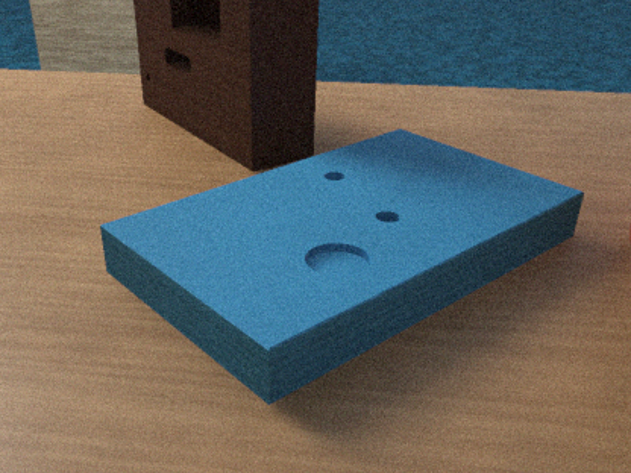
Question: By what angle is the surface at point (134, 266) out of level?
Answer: 90°

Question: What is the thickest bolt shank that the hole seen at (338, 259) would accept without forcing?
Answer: 2.2 cm

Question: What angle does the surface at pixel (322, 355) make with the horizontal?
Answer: 90°

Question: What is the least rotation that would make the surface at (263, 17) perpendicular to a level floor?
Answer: 0°

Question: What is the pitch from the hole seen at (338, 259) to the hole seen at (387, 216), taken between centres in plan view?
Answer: 3.8 cm

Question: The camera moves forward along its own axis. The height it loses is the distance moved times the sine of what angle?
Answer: 28°

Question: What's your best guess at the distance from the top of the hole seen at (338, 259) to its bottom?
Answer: 0.3 cm

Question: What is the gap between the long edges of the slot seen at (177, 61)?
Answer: 1.0 cm

